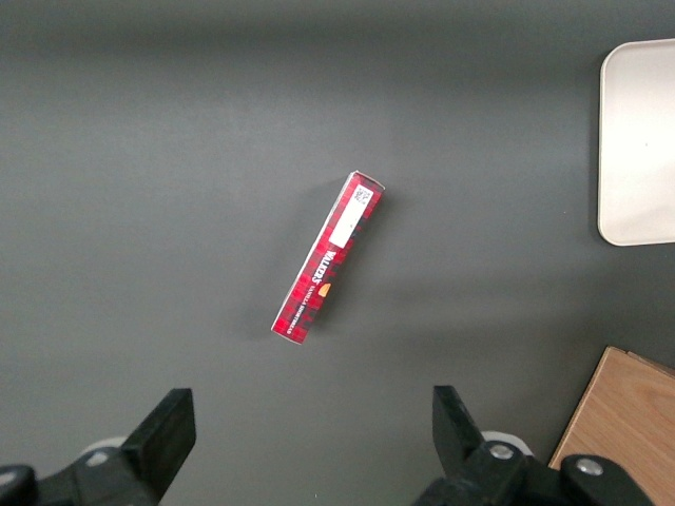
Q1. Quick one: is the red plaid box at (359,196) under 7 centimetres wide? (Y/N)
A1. Y.

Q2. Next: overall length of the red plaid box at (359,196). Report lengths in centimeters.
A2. 21.5 centimetres.

